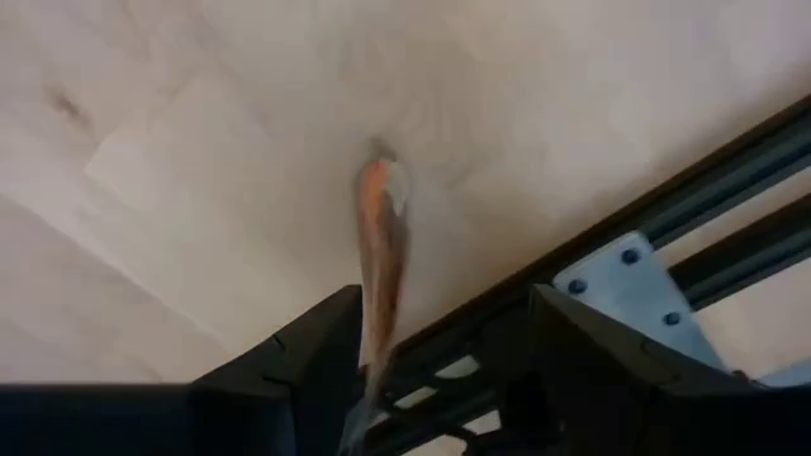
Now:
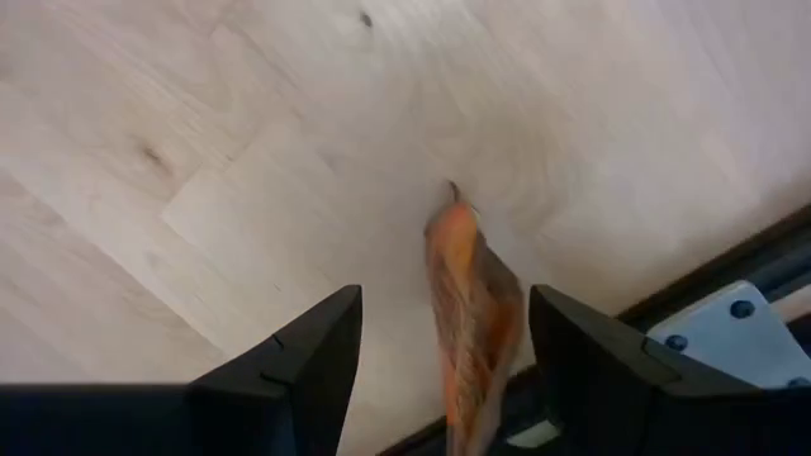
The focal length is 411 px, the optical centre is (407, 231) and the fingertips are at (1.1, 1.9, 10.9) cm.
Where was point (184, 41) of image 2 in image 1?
out of view
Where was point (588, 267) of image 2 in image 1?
[506, 220]
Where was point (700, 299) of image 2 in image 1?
[598, 248]
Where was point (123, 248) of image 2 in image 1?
[45, 202]
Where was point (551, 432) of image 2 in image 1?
[474, 365]
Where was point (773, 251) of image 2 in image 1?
[664, 203]
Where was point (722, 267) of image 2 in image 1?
[619, 219]
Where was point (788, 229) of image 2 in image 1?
[678, 185]
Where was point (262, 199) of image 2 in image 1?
[190, 152]
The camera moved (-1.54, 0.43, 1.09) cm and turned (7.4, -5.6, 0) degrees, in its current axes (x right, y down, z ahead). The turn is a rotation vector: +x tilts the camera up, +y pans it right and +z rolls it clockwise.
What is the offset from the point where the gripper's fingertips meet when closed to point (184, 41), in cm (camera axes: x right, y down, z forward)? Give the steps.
Same point in image 1: out of view, so can't triangulate
Depth by eye ≈ 18.7 cm
Right of the camera ≈ -10.3 cm
Down from the camera ≈ -8.8 cm
Offset = (right, down, depth) - fingertips = (-10.3, -8.8, 18.7) - (1.1, 1.9, 10.9) = (-11.4, -10.7, 7.8) cm
If I closed now, would that point be between the fingertips? no
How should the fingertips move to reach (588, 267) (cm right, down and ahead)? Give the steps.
Same point in image 1: (506, 220)
Lens distortion: small
Without the rotation = (506, 220) rotated by (-7.4, 5.6, 0) degrees = (550, 274)
Parallax in x = 550 - 588 = -38 px
Pixels from centre = 550 - 407 = 143 px
Depth = (focal length · move right - pixels from centre · move ahead) / parallax = (411 · (-1.54) - 143 · 1.09) / (-38) = (-632.94 - 155.87) / (-38) = -788.81 / (-38) = 20.8 cm
Right of the camera = (x - centre x) · depth / focal length = (588 - 407) · 20.8 / 411 = 9.2 cm
Down from the camera = (y - centre y) · depth / focal length = (267 - 231) · 20.8 / 411 = 1.8 cm
Offset = (right, down, depth) - fingertips = (9.2, 1.8, 20.8) - (1.1, 1.9, 10.9) = (8.1, -0.1, 9.9) cm
If I closed now, would that point be between the fingertips? no
